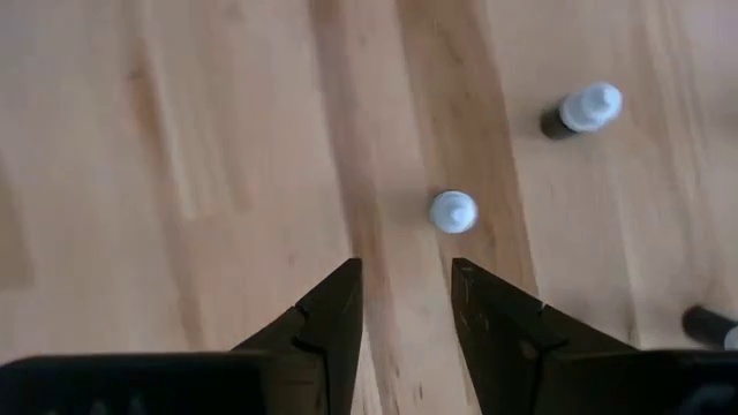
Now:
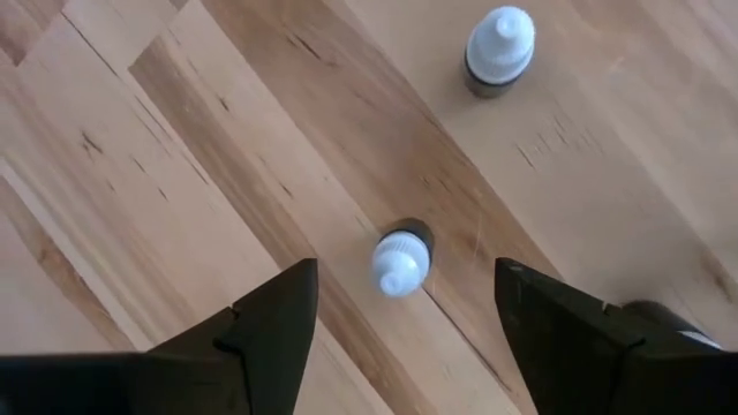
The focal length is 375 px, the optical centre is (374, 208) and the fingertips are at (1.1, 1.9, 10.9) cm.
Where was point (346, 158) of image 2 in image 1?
[432, 129]
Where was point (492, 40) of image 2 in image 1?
[595, 99]
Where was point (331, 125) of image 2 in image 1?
[434, 100]
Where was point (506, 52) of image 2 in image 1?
[598, 110]
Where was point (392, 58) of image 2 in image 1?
[502, 78]
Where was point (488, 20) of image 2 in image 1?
[597, 86]
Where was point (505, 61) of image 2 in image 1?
[592, 116]
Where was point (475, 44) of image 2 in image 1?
[580, 97]
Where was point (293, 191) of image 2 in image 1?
[380, 131]
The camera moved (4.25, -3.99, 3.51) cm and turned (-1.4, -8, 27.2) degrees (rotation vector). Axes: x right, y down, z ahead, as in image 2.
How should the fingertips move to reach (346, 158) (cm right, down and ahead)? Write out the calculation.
Match in image 1: (432, 129)
Lens distortion: small
Without the rotation = (432, 129) rotated by (1.4, 8, -27.2) degrees = (439, 87)
Shift in x = 439 - 346 = 93 px
Pixels from centre = 439 - 374 = 65 px
Depth = (focal length * move right - pixels from centre * move ahead) / shift = (375 * 4.25 - 65 * 3.51) / 93 = (1593.75 - 228.15) / 93 = 1365.6 / 93 = 14.7 cm
Right of the camera = (x - centre x) * depth / focal length = (346 - 374) * 14.7 / 375 = -1.1 cm
Down from the camera = (y - centre y) * depth / focal length = (158 - 208) * 14.7 / 375 = -2.0 cm
From the fingertips = (right, down, depth) - fingertips = (-1.1, -2.0, 14.7) - (1.1, 1.9, 10.9) = (-2.2, -3.9, 3.8) cm
Between the fingers? no
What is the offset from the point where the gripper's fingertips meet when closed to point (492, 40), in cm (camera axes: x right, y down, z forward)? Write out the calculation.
Match in image 1: (595, 99)
Lens distortion: small
Without the rotation = (595, 99) rotated by (1.4, 8, -27.2) degrees = (586, -32)
Shift in x = 586 - 492 = 94 px
Pixels from centre = 586 - 374 = 212 px
Depth = (focal length * move right - pixels from centre * move ahead) / shift = (375 * 4.25 - 212 * 3.51) / 94 = (1593.75 - 744.12) / 94 = 849.63 / 94 = 9.0 cm
Right of the camera = (x - centre x) * depth / focal length = (492 - 374) * 9.0 / 375 = 2.8 cm
Down from the camera = (y - centre y) * depth / focal length = (40 - 208) * 9.0 / 375 = -4.0 cm
From the fingertips = (right, down, depth) - fingertips = (2.8, -4.0, 9.0) - (1.1, 1.9, 10.9) = (1.7, -5.9, -1.9) cm
Between the fingers? no
